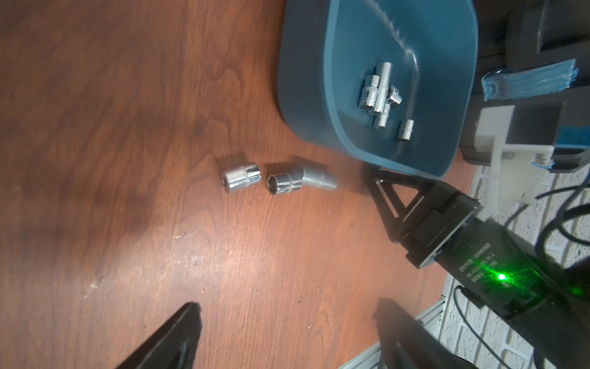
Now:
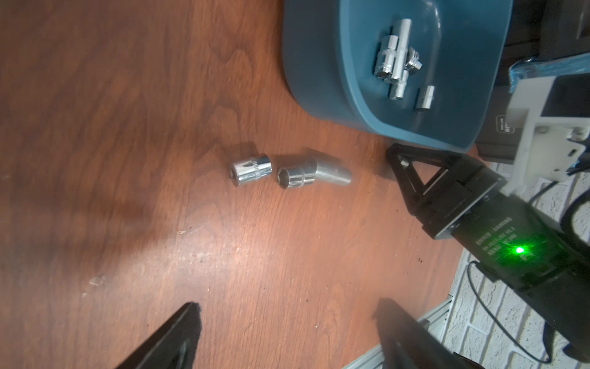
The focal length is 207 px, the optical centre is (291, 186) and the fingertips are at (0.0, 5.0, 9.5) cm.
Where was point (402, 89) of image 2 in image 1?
[385, 119]
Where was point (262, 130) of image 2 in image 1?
[252, 141]
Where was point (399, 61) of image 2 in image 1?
[381, 96]
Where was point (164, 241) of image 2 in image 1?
[160, 245]
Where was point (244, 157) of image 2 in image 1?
[235, 166]
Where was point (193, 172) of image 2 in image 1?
[187, 181]
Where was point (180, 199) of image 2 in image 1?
[175, 206]
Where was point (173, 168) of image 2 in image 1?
[168, 177]
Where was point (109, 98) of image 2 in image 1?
[110, 116]
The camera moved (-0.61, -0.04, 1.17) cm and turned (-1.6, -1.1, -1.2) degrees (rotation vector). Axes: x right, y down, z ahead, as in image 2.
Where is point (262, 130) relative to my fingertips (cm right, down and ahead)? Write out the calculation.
Same point in image 1: (252, 141)
Lens distortion: small
Corrected for the turn = (252, 141) rotated by (1.6, 1.1, 1.2) degrees = (257, 134)
Shift in x = 257 - 262 = -5 px, too small to triangulate
Depth ≈ 14.9 cm
Right of the camera ≈ -2.1 cm
Down from the camera ≈ -3.8 cm
From the fingertips = (right, down, depth) - fingertips = (-2.1, -3.8, 14.9) - (0.0, 5.0, 9.5) = (-2.1, -8.8, 5.4) cm
Would closing now pinch that exact spot? no
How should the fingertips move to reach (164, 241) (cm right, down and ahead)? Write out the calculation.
Same point in image 1: (160, 245)
Lens distortion: small
Corrected for the turn = (160, 245) rotated by (1.6, 1.1, 1.2) degrees = (165, 235)
Shift in y = 235 - 241 = -6 px, too small to triangulate
Depth ≈ 12.5 cm
Right of the camera ≈ -7.7 cm
Down from the camera ≈ 3.1 cm
From the fingertips = (right, down, depth) - fingertips = (-7.7, 3.1, 12.5) - (0.0, 5.0, 9.5) = (-7.7, -1.9, 3.0) cm
Would closing now pinch that exact spot? no
